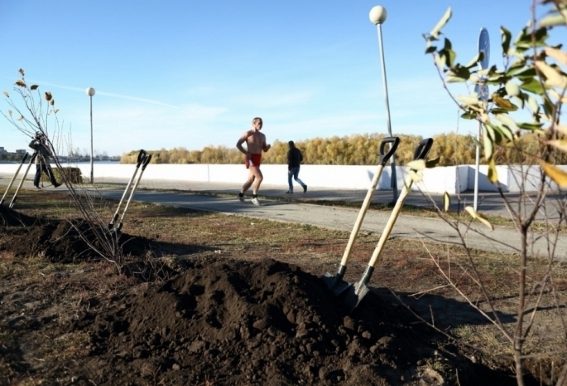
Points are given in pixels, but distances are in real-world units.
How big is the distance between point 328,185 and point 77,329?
18.2 meters

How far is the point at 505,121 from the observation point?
1665 millimetres

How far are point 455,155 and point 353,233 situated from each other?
1626 millimetres

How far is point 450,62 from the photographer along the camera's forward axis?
169 centimetres

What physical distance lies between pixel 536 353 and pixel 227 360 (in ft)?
6.77

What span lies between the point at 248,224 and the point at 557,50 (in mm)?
7679

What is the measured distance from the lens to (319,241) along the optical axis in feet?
24.0

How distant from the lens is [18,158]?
111 feet

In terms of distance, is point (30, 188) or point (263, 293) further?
point (30, 188)

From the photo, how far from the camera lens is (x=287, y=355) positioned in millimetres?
2992

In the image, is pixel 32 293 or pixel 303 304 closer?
pixel 303 304

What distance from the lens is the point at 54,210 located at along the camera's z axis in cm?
1091

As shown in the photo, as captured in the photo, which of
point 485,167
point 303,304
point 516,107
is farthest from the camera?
point 485,167

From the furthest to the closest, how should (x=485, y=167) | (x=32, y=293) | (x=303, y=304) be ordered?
(x=485, y=167), (x=32, y=293), (x=303, y=304)

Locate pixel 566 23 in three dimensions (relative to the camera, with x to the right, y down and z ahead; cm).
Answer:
(80, -48, 141)

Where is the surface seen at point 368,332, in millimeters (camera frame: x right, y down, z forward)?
(542, 889, 3191)

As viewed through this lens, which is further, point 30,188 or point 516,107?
point 30,188

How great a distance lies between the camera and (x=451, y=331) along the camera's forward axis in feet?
12.2

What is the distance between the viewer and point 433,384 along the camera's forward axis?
112 inches

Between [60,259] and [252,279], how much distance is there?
2.96 meters

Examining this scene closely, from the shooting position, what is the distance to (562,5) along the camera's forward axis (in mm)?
1352

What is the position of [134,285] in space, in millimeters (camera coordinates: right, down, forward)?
(-1402, 864, 4699)

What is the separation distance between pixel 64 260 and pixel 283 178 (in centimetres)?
1758
